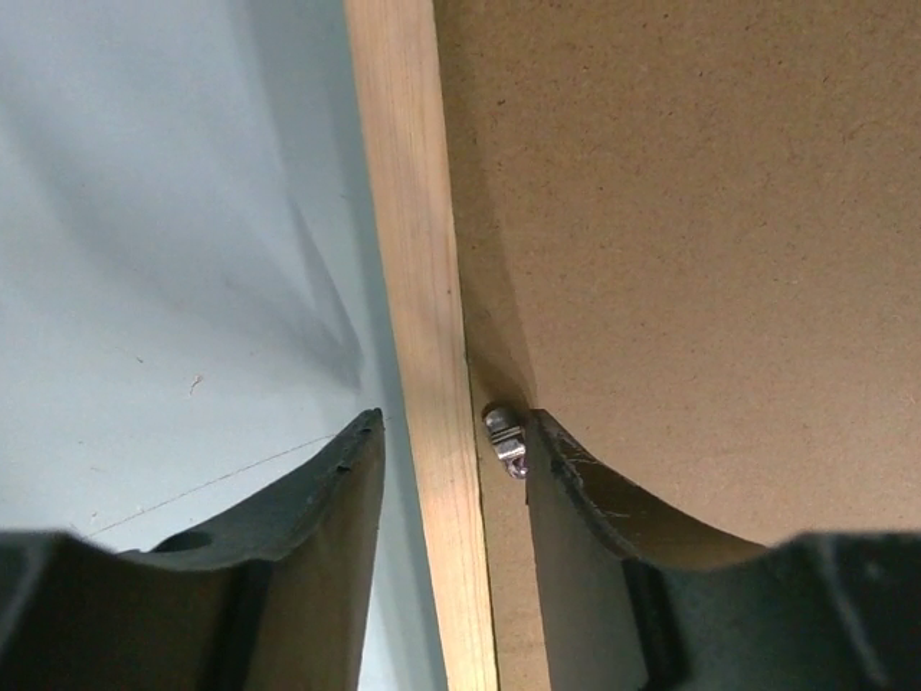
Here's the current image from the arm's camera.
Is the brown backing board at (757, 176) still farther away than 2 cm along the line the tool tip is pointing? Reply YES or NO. YES.
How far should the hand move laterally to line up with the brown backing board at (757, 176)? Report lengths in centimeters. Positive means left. -6.9
